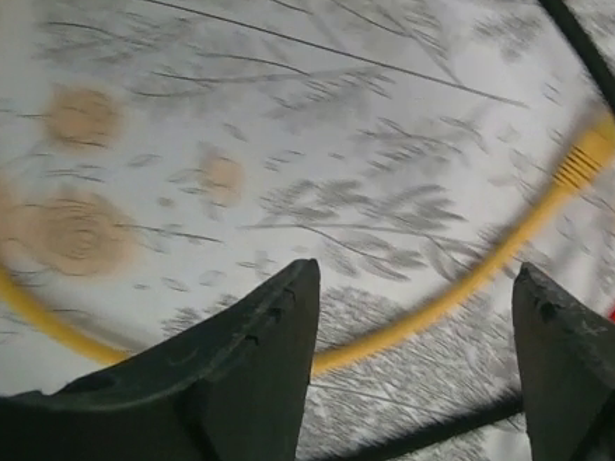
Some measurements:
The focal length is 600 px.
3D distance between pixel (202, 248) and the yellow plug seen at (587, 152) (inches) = 5.4
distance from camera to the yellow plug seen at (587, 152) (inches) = 7.8
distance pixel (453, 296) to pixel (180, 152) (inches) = 4.2
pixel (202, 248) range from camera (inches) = 8.4
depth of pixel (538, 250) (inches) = 8.3
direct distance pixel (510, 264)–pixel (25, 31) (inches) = 6.9
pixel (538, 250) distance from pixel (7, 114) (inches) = 7.1
